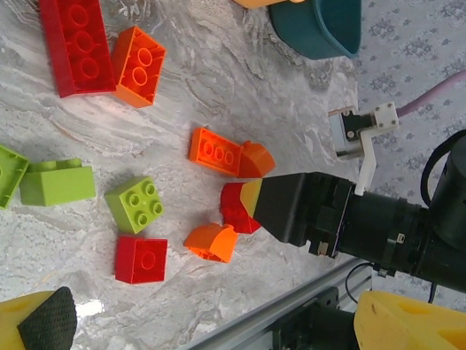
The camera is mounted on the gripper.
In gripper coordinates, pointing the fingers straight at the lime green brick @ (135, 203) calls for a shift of 5 centimetres to the left and 5 centimetres down.
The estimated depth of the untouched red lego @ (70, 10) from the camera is 21 centimetres.
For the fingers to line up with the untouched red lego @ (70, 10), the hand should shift 9 centimetres to the left.
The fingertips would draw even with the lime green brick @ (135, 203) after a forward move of 15 centimetres.
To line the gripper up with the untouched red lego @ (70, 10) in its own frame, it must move 7 centimetres up.
